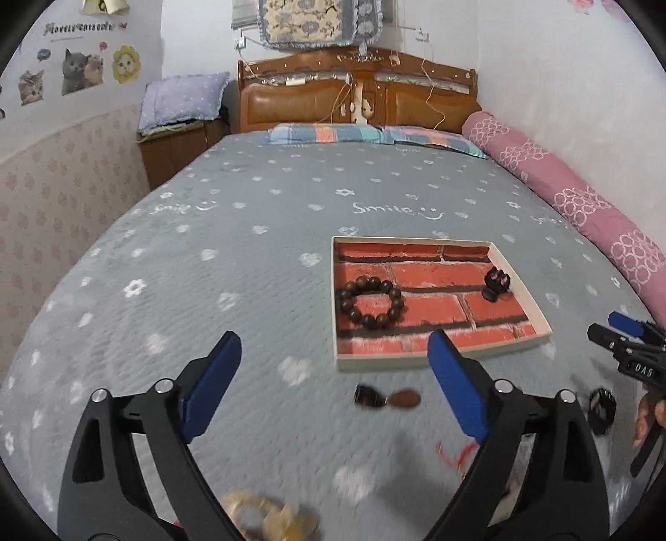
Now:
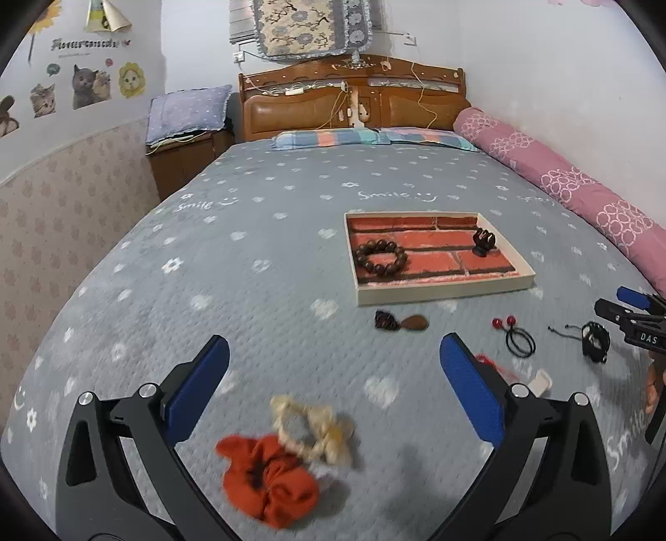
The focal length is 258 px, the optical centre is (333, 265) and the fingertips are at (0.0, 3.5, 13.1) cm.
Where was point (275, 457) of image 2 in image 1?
out of view
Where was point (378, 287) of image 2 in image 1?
[362, 356]
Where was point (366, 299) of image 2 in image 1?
[347, 364]
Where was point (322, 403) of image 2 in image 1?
[283, 493]
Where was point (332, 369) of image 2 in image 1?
[298, 453]
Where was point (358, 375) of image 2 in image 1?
[327, 464]
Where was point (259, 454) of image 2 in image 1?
out of view
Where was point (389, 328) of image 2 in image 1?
[371, 405]
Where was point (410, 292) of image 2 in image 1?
[401, 360]
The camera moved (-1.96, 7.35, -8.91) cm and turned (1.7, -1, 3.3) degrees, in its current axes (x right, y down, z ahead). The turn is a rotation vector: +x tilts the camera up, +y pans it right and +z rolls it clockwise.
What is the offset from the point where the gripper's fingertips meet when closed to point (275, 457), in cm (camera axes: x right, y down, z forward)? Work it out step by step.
Same point in image 1: out of view, so can't triangulate
Estimated depth ≈ 17.7 cm
Right of the camera ≈ -5.1 cm
Down from the camera ≈ 17.0 cm
From the fingertips = (right, down, depth) - fingertips = (-5.1, 17.0, 17.7) - (0.0, 3.5, 13.1) = (-5.1, 13.5, 4.6) cm
If I closed now, would that point be between the fingertips? no
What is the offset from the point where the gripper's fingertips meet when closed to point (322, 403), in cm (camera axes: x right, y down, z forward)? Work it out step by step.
Same point in image 1: (283, 493)
Lens distortion: too large to triangulate
Estimated depth ≈ 25.3 cm
Right of the camera ≈ -1.2 cm
Down from the camera ≈ 15.1 cm
From the fingertips = (right, down, depth) - fingertips = (-1.2, 15.1, 25.3) - (0.0, 3.5, 13.1) = (-1.2, 11.6, 12.2) cm
If I closed now, would that point be between the fingertips? no
